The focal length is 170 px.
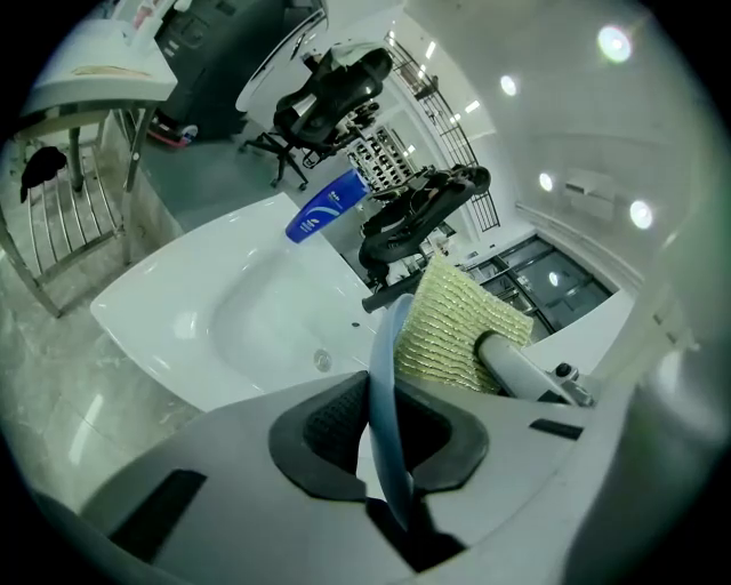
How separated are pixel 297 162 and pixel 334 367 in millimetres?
1830

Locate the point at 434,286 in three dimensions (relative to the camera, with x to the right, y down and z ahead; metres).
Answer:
(0.044, -0.003, 0.114)

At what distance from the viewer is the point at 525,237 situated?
4.488m

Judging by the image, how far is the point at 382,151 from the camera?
14.081 feet

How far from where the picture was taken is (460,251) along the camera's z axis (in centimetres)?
553.9

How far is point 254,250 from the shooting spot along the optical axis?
243 millimetres

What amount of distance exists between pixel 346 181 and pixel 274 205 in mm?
170

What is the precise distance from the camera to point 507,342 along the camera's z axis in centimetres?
10.5

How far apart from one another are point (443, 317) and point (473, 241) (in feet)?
22.069

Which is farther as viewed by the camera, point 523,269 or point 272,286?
point 523,269

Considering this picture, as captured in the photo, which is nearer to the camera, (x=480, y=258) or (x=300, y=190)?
(x=300, y=190)

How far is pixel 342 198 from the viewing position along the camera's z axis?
0.886ft

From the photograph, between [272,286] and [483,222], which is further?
[483,222]

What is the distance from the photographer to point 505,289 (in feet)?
13.816

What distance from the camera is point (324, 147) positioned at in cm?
104.6

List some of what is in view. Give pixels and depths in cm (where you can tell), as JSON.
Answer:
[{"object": "scrubber", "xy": [457, 327], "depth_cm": 11.5}, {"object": "plate", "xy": [386, 390]}]

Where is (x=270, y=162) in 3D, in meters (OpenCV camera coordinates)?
(-0.815, -1.041, 1.105)

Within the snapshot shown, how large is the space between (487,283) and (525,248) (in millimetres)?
2003
